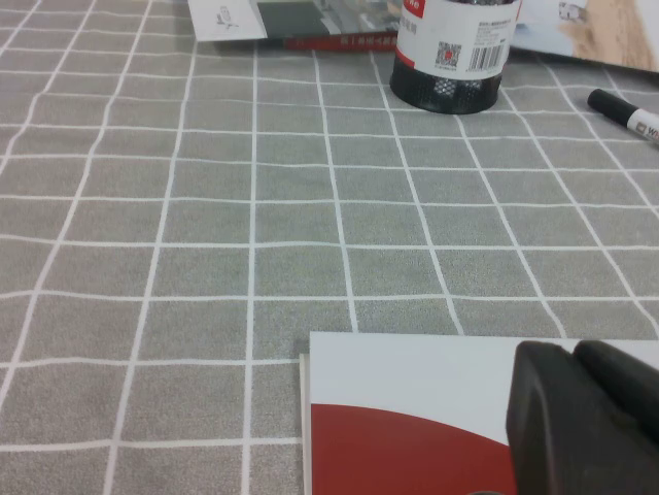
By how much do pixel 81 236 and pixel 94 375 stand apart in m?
0.095

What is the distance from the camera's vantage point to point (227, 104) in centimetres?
44.9

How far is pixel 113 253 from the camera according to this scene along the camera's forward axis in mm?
321

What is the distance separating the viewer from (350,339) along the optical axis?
281 millimetres

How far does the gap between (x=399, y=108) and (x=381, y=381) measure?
256mm

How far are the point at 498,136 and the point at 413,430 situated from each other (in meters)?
0.260

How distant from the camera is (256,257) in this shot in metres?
0.325

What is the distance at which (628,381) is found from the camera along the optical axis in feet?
0.316

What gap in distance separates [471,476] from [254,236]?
167 millimetres

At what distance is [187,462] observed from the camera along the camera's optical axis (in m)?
0.235

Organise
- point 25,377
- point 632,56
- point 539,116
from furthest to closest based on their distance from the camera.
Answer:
point 632,56 → point 539,116 → point 25,377

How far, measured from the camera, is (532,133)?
1.458 feet

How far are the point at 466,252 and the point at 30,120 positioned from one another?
0.295 m

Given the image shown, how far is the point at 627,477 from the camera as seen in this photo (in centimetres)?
6.8

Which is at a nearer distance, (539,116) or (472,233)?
(472,233)

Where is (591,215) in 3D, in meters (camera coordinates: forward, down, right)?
(0.373, -0.024, 0.159)

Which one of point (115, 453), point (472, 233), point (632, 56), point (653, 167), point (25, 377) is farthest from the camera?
point (632, 56)

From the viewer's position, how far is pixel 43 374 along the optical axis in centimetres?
26.1

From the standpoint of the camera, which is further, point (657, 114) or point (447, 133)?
point (657, 114)

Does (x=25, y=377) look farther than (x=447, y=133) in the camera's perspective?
No

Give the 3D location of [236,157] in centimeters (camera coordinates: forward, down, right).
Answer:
(39.7, -6.3, -5.5)

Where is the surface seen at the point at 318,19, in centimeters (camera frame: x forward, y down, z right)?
(52.7, -19.9, -0.3)

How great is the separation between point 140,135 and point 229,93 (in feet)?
0.275
